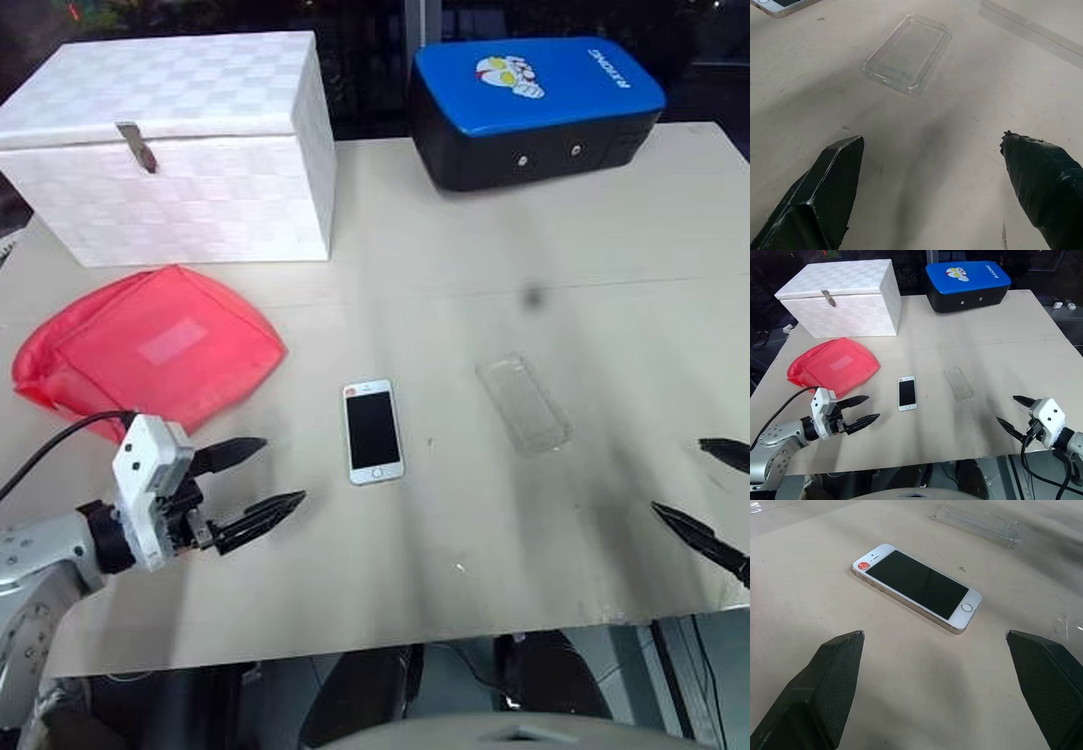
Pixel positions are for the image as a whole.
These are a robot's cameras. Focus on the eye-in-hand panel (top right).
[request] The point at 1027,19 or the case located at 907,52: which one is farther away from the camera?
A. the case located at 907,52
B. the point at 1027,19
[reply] B.
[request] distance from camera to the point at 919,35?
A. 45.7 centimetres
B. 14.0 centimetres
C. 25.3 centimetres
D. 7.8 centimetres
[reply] C.
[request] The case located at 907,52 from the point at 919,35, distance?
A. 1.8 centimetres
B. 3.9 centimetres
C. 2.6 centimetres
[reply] B.
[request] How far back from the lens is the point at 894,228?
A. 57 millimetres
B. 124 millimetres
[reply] B.
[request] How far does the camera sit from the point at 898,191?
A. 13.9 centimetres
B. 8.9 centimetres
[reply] A.
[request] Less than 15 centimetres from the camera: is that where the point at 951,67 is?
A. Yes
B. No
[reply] B.
